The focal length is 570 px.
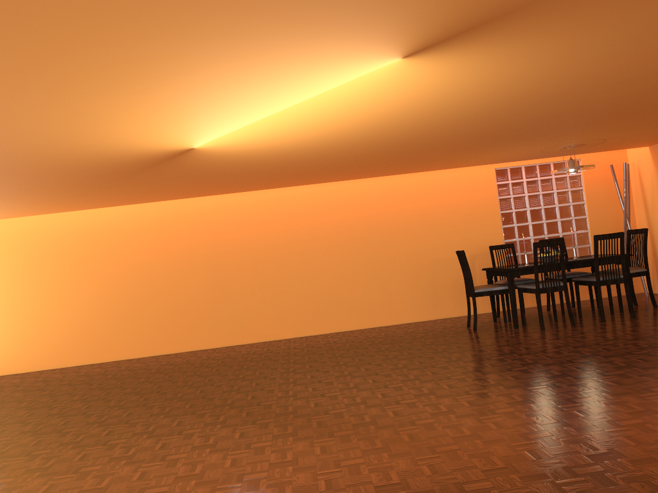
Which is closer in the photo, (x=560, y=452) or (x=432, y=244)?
(x=560, y=452)

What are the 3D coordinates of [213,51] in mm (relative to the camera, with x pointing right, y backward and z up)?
(-436, -2141, 733)

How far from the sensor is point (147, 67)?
2224mm

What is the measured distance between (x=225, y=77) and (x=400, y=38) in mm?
763

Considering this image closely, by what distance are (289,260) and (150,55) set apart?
468cm

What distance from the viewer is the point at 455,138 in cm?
454

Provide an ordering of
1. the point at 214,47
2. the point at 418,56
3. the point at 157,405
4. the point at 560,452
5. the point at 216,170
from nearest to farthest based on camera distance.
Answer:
1. the point at 214,47
2. the point at 560,452
3. the point at 418,56
4. the point at 157,405
5. the point at 216,170

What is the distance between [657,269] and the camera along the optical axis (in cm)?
666

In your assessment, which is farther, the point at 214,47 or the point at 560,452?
the point at 560,452

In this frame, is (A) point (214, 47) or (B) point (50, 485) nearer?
(A) point (214, 47)

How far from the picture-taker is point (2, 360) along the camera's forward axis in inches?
255

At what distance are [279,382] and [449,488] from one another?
7.75ft

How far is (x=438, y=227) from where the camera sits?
22.4ft

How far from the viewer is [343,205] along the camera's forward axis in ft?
22.1

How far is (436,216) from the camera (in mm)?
6815

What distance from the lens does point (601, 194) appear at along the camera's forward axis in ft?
22.8

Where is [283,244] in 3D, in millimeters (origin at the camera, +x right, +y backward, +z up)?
(-540, -6697, 26)

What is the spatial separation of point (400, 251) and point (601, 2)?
187 inches

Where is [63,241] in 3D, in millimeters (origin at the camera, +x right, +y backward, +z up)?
(-3051, -6542, 63)

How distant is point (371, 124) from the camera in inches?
146

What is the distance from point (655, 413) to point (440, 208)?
438 centimetres

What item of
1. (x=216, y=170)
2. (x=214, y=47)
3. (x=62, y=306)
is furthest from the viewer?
(x=62, y=306)

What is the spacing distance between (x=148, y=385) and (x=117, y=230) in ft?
7.93
